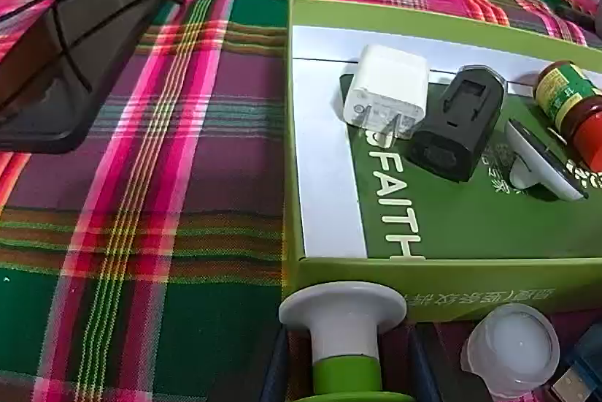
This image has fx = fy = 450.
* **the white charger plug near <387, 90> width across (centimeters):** 3
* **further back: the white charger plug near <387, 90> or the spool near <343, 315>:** white charger plug
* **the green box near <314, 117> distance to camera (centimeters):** 19
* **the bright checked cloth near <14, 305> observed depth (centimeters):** 12
